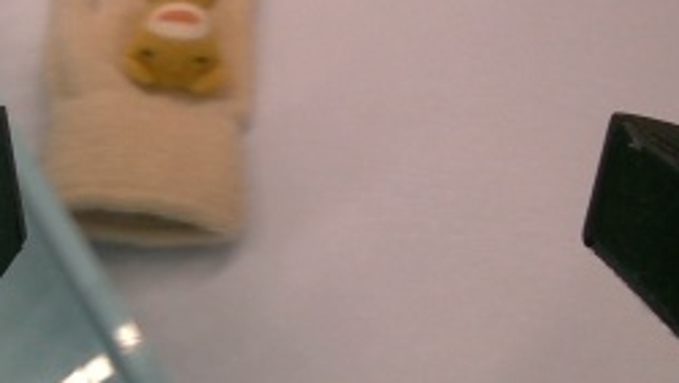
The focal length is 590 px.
**Need to know if point [387, 327] is further from the camera than point [525, 134]. Reply YES or NO.**
NO

**Distance of point [99, 112] from camera < 30 centimetres? Reply YES or NO.**
YES

**Estimate how far point [387, 327] lies from point [283, 272] in the physical scene. In centimeters, please. A rough figure will do. Spell it out.**
four centimetres

**What depth would a depth sensor at the camera report for point [300, 264]? In centimeters, please. A rough figure will do. Spell it out.**
twenty-two centimetres

**Give the depth of point [283, 272] relative to the camera. In centimeters, please. A rough figure will do. Spell it out.**
twenty-two centimetres

**Range to point [243, 234]? In centimeters, please. A rough figure will do. Spell it out.**
twenty-two centimetres

**How far is point [305, 71] from where the picture was taken? In centimeters, please. A rough figure will do. Spell it out.**
twenty-six centimetres

**What's the distance between point [243, 234] and point [525, 134]? In centimeters, please. A rough figure will do. Spell it out.**
thirteen centimetres

